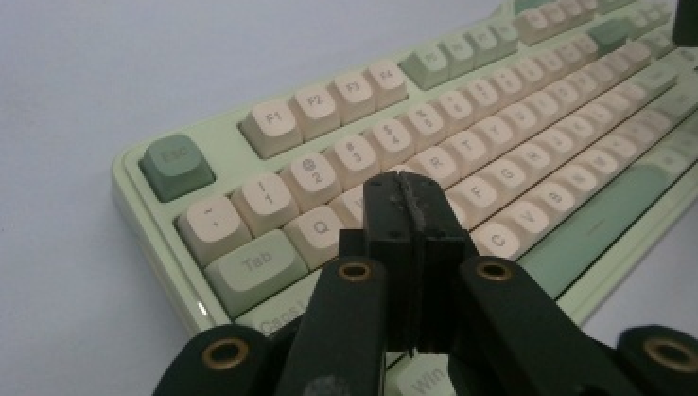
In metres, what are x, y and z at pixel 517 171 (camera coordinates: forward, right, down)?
(0.168, 0.070, -0.011)

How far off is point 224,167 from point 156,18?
14.6 centimetres

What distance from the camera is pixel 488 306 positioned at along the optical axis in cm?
6.5

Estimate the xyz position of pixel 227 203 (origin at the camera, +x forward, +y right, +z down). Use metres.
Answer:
(0.132, -0.039, 0.002)

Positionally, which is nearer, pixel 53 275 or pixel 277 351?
pixel 277 351

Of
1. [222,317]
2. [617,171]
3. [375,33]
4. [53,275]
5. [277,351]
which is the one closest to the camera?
[277,351]

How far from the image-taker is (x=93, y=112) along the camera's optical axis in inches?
7.51

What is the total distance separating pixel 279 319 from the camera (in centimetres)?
11.7

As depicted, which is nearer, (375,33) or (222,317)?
(222,317)

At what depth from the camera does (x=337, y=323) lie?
0.06m

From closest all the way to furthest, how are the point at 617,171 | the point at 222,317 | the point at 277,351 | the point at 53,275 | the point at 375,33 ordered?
the point at 277,351 < the point at 222,317 < the point at 53,275 < the point at 617,171 < the point at 375,33

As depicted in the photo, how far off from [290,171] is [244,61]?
11.5 centimetres

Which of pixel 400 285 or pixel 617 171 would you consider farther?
pixel 617 171

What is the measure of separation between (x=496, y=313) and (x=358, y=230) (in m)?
0.04

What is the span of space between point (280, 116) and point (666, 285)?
0.622 feet

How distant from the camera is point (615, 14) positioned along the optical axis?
272 mm

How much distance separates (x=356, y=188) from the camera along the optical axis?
14.9 centimetres

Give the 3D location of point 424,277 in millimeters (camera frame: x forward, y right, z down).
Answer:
(81, 15, 16)

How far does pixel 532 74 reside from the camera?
8.08 inches

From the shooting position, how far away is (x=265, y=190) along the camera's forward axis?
13.8 cm

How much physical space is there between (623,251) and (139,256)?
191 millimetres

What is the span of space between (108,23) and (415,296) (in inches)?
9.42

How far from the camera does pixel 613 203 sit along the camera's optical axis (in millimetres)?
171
